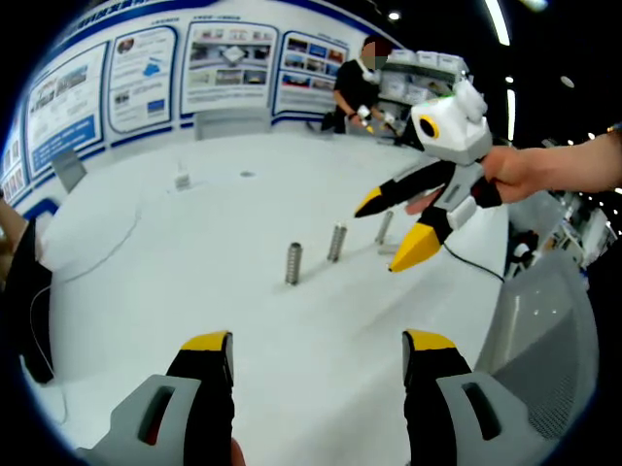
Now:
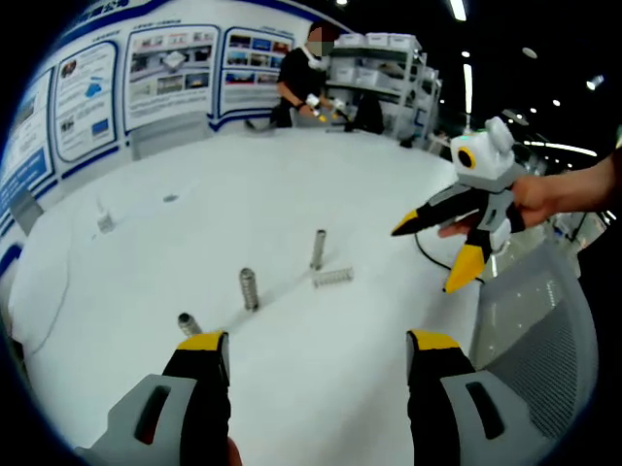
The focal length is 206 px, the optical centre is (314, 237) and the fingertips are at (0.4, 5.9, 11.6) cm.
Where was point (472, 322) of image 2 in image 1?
[488, 323]
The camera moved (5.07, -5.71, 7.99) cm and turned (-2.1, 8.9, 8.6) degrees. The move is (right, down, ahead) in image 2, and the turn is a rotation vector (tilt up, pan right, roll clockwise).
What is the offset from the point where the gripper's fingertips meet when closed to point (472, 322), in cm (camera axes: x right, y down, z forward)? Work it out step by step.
Match in image 1: (488, 323)
Lens distortion: too large to triangulate
Estimated depth ≈ 20.9 cm
Right of the camera ≈ 22.4 cm
Down from the camera ≈ 12.1 cm
From the fingertips = (right, down, depth) - fingertips = (22.4, 12.1, 20.9) - (0.4, 5.9, 11.6) = (22.0, 6.2, 9.3) cm
Between the fingers? no
